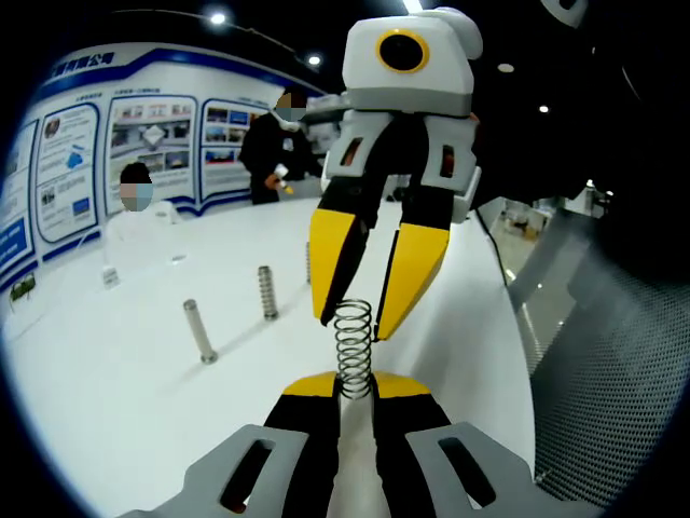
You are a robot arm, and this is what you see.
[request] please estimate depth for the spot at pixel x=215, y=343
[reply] The depth is 0.18 metres.
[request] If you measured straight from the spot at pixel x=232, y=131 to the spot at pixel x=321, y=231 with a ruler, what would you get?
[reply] Close to 2.59 metres.
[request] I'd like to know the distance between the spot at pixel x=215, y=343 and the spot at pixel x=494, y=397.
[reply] 0.25 metres or so.
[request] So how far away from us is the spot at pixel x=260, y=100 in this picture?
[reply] The depth is 2.04 metres.
